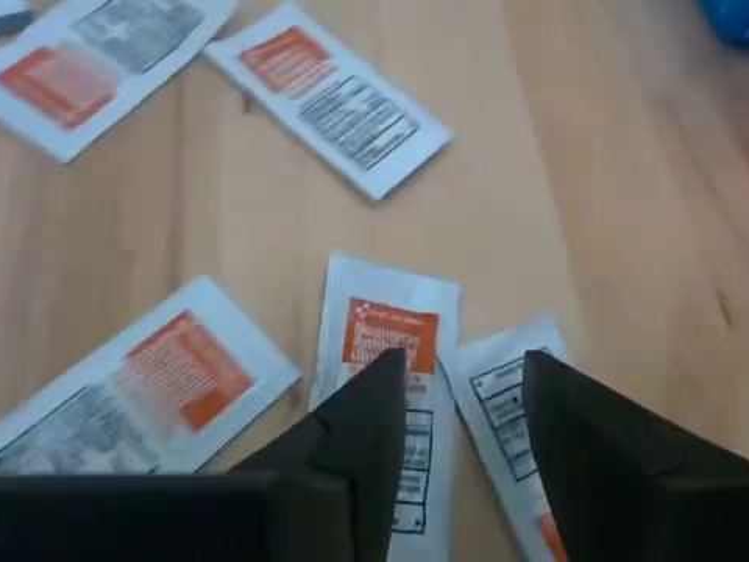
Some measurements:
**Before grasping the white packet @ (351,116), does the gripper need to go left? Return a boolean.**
true

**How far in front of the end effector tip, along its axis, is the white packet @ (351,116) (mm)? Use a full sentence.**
Along the tool axis, the white packet @ (351,116) sits beyond the tool tip by 48 mm.

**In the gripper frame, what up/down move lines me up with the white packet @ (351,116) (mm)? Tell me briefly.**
You'd move 49 mm up.

